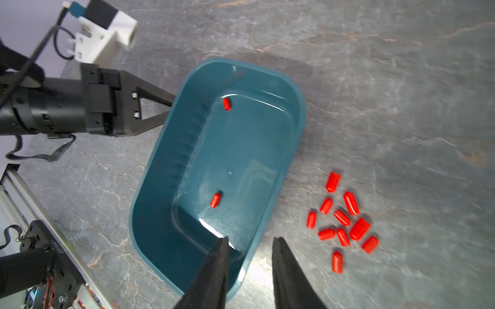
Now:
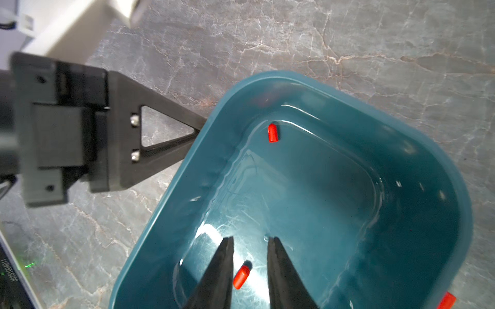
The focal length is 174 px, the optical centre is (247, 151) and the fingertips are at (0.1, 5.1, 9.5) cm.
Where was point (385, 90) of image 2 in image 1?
[291, 62]
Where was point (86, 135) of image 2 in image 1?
[111, 99]
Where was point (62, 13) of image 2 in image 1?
[95, 47]
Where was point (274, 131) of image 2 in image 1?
[227, 102]
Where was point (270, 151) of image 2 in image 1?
[226, 115]
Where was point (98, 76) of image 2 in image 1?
[115, 73]
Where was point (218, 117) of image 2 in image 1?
[183, 91]
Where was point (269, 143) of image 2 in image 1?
[225, 110]
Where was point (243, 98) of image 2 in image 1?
[197, 80]
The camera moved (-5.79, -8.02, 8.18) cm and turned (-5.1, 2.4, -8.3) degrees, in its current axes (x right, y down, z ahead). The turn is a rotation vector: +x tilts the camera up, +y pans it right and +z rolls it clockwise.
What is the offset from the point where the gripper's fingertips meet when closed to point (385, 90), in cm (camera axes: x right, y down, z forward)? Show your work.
In image 1: (291, 62)
Lens distortion: small
Corrected for the turn = (291, 62) rotated by (5.1, -2.4, 8.3) degrees = (299, 50)
Shift in x = 299 - 385 = -86 px
Pixels from centre = 299 - 247 = 52 px
Depth = (focal length · move right - pixels from centre · move ahead) / shift = (174 · (-5.79) - 52 · 8.18) / (-86) = (-1007.46 - 425.36) / (-86) = -1432.82 / (-86) = 16.7 cm
Right of the camera ≈ 13.2 cm
Down from the camera ≈ -5.4 cm
From the fingertips = (right, down, depth) - fingertips = (13.2, -5.4, 16.7) - (0.1, 5.1, 9.5) = (13.1, -10.5, 7.2) cm
Between the fingers? no
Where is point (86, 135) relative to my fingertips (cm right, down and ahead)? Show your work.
In image 1: (111, 99)
Lens distortion: small, but non-square pixels can throw off triangulation
Depth ≈ 8.6 cm
Right of the camera = (x - centre x) · depth / focal length = (86 - 247) · 8.6 / 174 = -8.0 cm
Down from the camera = (y - centre y) · depth / focal length = (135 - 151) · 8.6 / 174 = -0.8 cm
From the fingertips = (right, down, depth) - fingertips = (-8.0, -0.8, 8.6) - (0.1, 5.1, 9.5) = (-8.1, -5.9, -0.9) cm
Between the fingers? no
